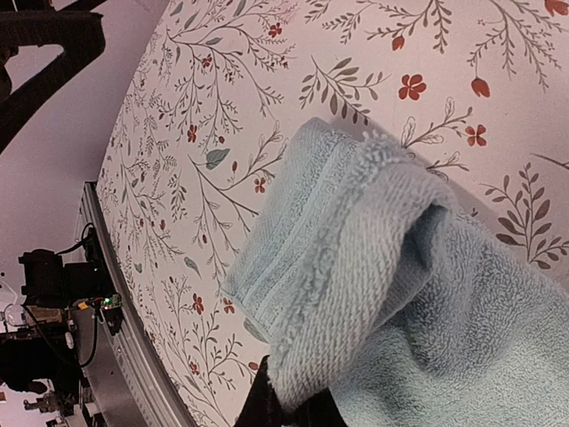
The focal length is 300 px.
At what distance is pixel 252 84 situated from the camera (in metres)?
0.229

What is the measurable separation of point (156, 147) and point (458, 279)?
0.328 meters

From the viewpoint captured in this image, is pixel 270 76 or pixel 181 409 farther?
pixel 181 409

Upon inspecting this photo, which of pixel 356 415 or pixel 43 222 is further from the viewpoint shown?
pixel 43 222

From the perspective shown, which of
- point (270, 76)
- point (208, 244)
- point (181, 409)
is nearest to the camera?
point (270, 76)

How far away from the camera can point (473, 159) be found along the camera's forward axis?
0.131 m

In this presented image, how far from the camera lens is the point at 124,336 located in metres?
0.398

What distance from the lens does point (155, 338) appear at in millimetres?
332

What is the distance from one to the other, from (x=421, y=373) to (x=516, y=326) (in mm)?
51

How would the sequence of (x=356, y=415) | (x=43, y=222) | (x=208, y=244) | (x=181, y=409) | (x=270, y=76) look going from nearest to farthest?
(x=356, y=415) → (x=270, y=76) → (x=208, y=244) → (x=181, y=409) → (x=43, y=222)

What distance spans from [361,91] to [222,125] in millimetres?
129

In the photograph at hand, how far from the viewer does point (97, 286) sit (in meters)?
0.422

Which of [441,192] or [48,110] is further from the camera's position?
[48,110]

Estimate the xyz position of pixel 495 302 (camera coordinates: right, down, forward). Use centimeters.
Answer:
(9.1, 4.0, 10.6)

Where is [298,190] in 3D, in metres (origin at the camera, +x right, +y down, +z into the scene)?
(0.007, -0.012, 0.174)

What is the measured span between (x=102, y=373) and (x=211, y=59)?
648 mm

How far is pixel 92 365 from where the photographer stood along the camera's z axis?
57.4 centimetres

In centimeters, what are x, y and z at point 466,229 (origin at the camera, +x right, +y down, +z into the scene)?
(8.1, 0.8, 11.9)

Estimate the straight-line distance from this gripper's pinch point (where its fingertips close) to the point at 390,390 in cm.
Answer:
7.8

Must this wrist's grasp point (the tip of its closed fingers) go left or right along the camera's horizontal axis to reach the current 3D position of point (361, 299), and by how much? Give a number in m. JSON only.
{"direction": "right", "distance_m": 0.020}

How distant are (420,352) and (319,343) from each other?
80 millimetres

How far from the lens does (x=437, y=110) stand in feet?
0.464

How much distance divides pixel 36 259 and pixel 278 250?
40.2cm

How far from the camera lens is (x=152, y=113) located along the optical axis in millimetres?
342

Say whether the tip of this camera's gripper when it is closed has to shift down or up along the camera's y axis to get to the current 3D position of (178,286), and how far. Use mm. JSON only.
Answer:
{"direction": "down", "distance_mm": 25}

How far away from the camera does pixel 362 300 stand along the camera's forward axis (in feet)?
0.265

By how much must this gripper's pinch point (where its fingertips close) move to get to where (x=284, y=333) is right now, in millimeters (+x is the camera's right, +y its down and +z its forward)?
(-2, -19, -14)
